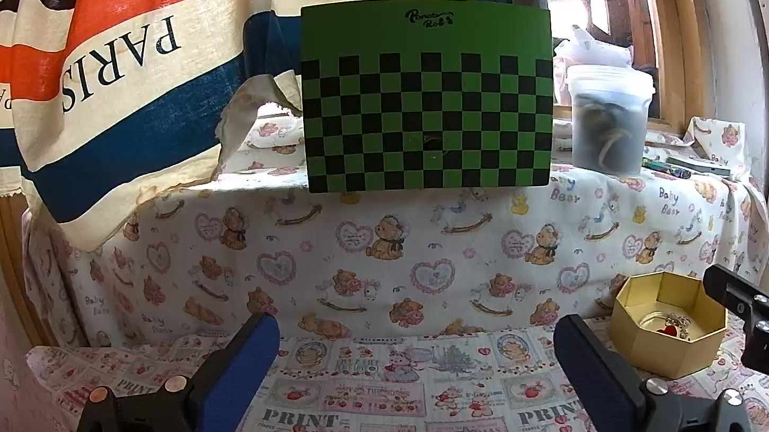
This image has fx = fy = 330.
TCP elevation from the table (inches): 4.3
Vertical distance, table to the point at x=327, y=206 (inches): 4.7
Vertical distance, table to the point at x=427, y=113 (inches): 7.4
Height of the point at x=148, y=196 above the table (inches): 5.3
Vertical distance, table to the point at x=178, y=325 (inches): 0.0
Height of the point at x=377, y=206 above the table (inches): 4.7
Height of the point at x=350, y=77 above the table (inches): 8.4
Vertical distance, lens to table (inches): 7.2
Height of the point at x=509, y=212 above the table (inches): 4.5
